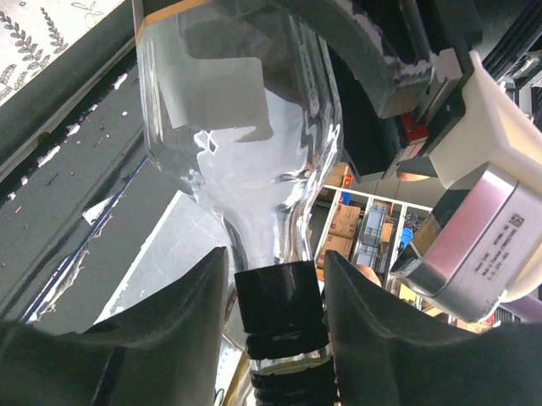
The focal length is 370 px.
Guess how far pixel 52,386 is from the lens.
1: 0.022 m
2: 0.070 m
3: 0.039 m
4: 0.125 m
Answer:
3
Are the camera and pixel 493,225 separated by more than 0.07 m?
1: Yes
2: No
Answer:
1
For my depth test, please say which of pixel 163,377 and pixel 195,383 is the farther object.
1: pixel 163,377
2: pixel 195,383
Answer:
2
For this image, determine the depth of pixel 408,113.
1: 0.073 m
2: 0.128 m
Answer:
2
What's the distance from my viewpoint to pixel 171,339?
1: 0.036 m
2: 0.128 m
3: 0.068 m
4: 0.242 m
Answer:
3
